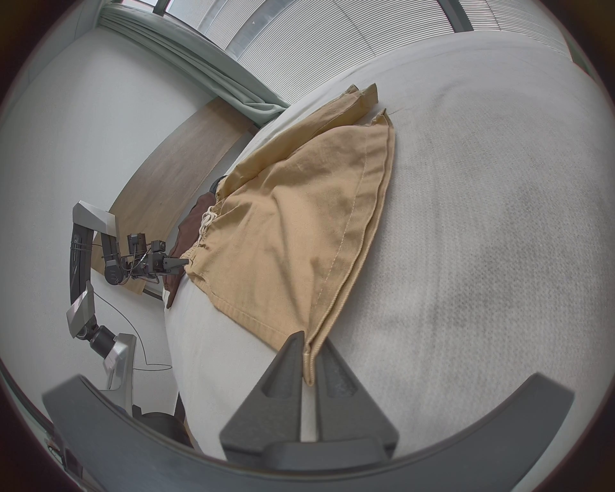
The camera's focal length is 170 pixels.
Give the depth of the surface at (362, 148) relative to the camera.
~0.139 meters

Is the surface at (428, 116) nearer than 0.07 meters to the camera or not? Answer yes or no.
No

Is distance camera to the surface at (332, 176) smaller than 0.2 meters? Answer yes or no.
Yes

How long would a straight line from the surface at (362, 148) to the surface at (247, 167) be?
~0.216 meters

Answer this for the image: the surface at (212, 144) closer to the camera than the surface at (383, 361)? Answer yes or no.
No

Is the surface at (247, 167) farther from the camera than the surface at (375, 157), or is it the other way around?
The surface at (247, 167)

I want to know how far the surface at (383, 361) is from the surface at (428, 116).
~0.200 meters

